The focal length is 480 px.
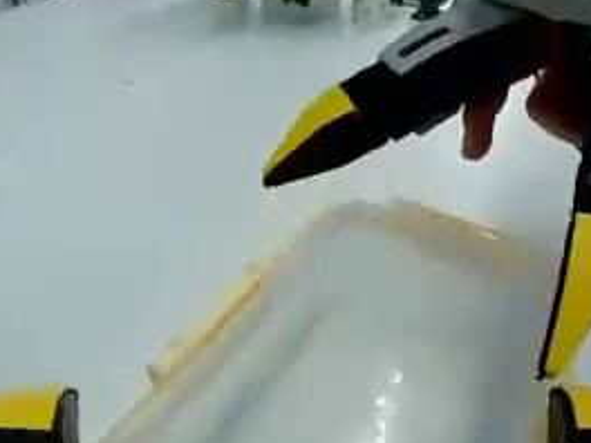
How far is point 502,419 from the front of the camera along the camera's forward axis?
0.630 ft

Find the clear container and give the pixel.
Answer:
[350, 437]

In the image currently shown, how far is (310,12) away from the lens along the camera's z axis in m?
0.704

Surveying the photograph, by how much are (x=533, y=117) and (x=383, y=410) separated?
0.544 ft

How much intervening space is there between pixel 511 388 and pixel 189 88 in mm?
408

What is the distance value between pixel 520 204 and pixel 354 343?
18.6 centimetres

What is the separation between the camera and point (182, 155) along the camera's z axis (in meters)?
0.368

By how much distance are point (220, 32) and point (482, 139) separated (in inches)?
20.65

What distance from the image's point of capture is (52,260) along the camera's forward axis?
10.41 inches

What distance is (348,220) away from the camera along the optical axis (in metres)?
0.310

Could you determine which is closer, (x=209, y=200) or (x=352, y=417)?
(x=352, y=417)

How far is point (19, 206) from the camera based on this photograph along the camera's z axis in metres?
0.302

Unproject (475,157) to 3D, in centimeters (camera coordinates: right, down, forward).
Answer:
(9.3, -3.2, 23.2)

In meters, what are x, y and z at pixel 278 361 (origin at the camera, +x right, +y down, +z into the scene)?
(-0.009, 0.067, 0.221)

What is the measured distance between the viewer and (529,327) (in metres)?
0.237

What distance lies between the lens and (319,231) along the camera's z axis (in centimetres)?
30.1

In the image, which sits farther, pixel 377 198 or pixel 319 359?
pixel 377 198

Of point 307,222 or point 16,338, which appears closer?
point 16,338
